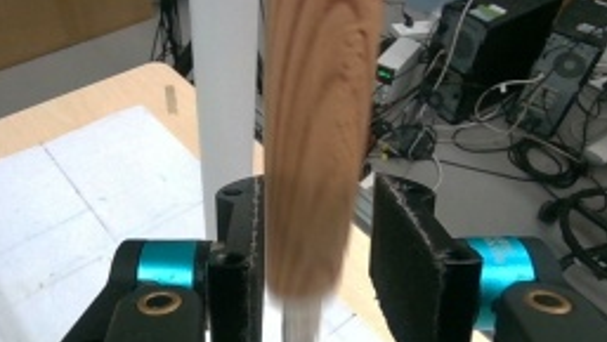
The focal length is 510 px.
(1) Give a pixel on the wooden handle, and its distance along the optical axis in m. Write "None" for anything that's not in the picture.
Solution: (327, 95), 0.10 m
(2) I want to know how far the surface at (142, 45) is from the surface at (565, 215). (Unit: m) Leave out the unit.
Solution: 1.49
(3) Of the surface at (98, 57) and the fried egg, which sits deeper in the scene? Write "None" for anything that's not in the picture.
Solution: None
